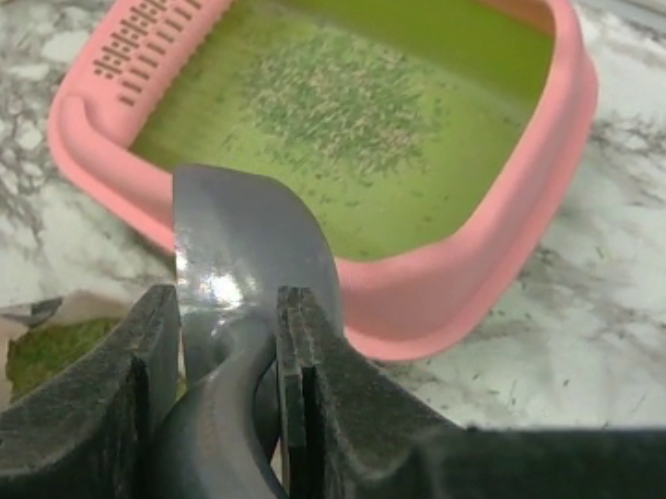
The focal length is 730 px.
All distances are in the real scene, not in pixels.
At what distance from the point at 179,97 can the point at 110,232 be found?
13.4 cm

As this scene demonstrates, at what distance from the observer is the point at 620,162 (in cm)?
58.5

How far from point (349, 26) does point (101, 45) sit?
0.713 feet

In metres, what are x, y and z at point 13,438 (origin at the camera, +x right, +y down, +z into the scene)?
(-0.033, 0.020, 0.074)

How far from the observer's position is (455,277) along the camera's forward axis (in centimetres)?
42.2

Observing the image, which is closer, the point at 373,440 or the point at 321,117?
the point at 373,440

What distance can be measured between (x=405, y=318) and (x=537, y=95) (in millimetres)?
240

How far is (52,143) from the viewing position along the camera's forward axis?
20.77 inches

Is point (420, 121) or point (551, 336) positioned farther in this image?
point (420, 121)

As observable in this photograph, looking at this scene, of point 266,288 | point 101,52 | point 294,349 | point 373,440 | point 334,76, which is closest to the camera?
point 373,440

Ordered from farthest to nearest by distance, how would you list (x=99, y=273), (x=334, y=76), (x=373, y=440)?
(x=334, y=76), (x=99, y=273), (x=373, y=440)

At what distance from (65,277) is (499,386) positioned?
1.135 ft

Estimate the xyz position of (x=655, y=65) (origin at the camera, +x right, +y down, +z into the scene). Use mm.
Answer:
(262, -150, 611)

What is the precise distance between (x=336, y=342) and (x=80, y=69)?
49.1cm

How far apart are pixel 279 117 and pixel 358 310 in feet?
0.770

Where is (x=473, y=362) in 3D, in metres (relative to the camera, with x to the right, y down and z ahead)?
(0.100, 0.080, 0.540)

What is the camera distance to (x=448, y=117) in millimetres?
603

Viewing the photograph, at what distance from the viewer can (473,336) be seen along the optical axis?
0.546 metres

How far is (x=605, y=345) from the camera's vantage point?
0.539 metres

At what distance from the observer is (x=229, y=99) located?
2.042 ft

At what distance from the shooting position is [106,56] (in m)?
0.538

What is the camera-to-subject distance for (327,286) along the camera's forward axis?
0.175 meters

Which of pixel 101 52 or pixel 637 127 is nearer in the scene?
pixel 101 52
